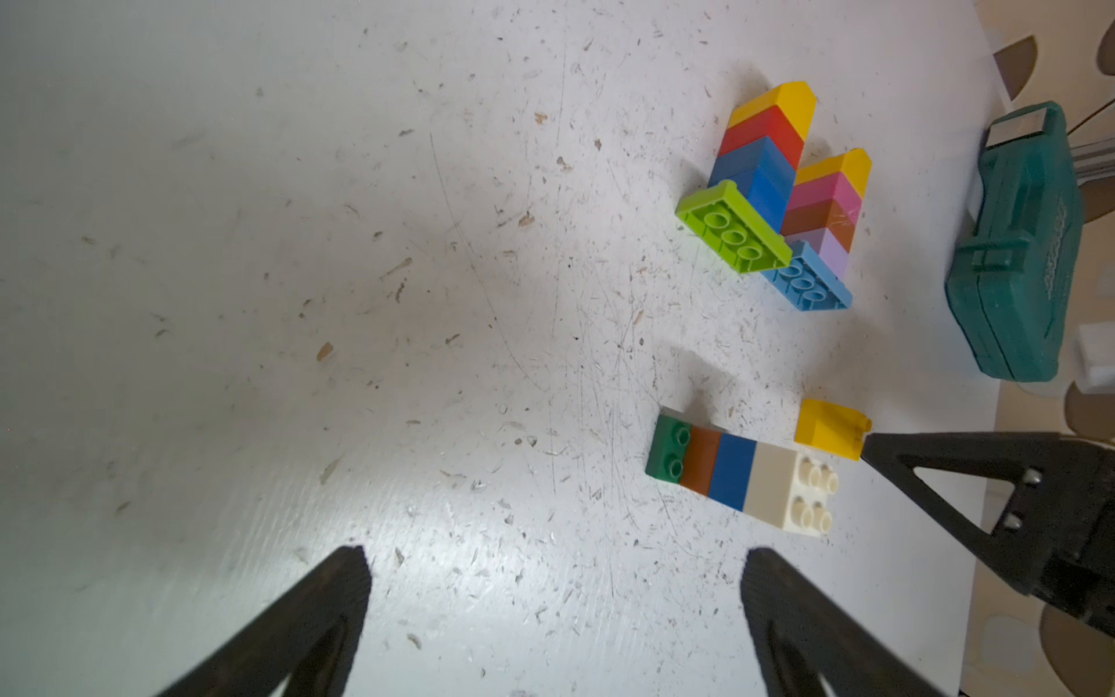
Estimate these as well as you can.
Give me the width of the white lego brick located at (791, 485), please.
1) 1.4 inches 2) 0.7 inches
1
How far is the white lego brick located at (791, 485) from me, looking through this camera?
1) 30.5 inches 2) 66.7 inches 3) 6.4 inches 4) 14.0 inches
3
